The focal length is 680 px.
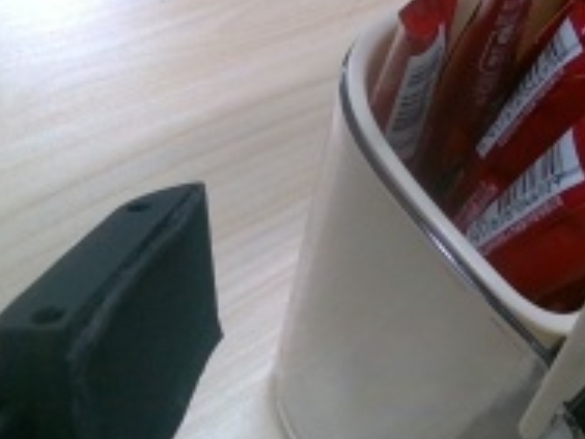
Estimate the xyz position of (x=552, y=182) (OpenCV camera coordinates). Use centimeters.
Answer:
(4.6, -0.7, 11.5)

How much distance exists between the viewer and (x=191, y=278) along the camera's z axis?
9.5cm

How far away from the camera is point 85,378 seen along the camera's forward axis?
69 millimetres

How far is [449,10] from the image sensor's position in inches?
4.60

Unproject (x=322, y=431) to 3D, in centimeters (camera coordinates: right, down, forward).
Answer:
(0.9, 5.9, 19.5)

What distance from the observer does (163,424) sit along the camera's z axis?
88mm

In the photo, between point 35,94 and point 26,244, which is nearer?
point 26,244

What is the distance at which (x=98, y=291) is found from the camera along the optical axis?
0.07m

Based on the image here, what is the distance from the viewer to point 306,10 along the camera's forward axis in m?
0.36

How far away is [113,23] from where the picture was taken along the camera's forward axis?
32.8 cm

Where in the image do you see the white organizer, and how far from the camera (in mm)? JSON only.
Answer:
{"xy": [381, 331], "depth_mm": 139}

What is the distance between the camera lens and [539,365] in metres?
0.10

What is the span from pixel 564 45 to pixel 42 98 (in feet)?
0.75

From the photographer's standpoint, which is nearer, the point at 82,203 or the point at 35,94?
the point at 82,203

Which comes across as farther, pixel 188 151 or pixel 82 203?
pixel 188 151

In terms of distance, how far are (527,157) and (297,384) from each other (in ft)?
0.33

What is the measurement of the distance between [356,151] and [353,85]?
13mm

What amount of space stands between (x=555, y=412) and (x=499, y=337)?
1.4 cm
